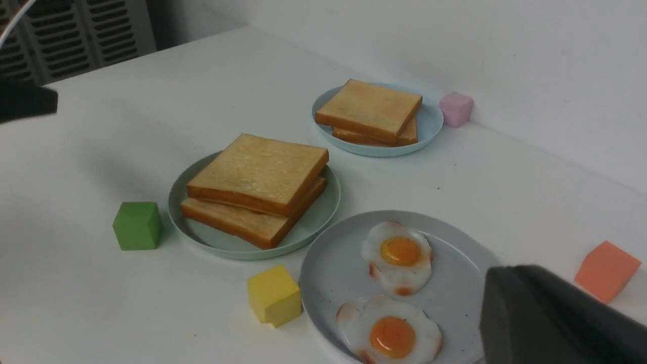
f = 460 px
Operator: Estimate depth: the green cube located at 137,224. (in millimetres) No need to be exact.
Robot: 443 millimetres
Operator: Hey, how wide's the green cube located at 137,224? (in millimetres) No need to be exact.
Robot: 49 millimetres
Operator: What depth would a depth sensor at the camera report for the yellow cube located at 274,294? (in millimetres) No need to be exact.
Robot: 379 millimetres
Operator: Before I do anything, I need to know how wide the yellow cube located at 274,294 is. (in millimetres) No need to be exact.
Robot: 46 millimetres
